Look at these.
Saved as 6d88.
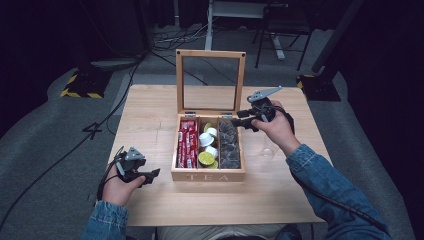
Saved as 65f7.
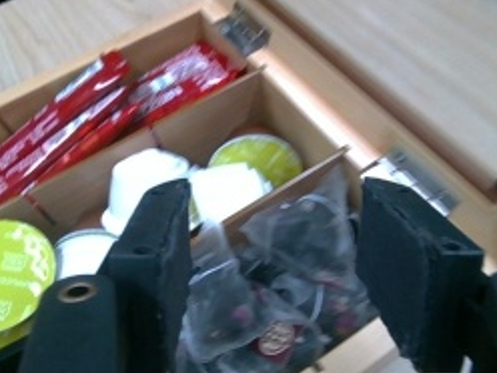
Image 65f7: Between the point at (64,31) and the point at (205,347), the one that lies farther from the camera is the point at (64,31).
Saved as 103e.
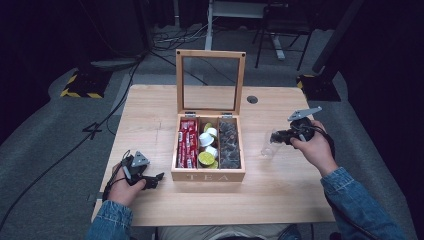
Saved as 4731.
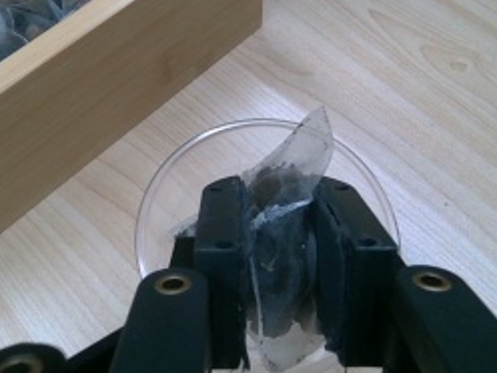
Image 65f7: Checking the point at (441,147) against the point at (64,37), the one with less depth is the point at (441,147).
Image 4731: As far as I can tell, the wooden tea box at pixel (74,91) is 18.3 cm from the camera.
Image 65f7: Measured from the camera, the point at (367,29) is 21.9 cm away.
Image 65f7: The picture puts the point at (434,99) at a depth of 19.1 cm.
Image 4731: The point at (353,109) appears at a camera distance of 23.9 cm.
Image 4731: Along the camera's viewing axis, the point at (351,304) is 7.8 cm out.
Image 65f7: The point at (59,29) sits 39.3 cm from the camera.
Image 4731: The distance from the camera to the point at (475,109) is 24.0 cm.
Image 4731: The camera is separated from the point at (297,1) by 26.9 cm.
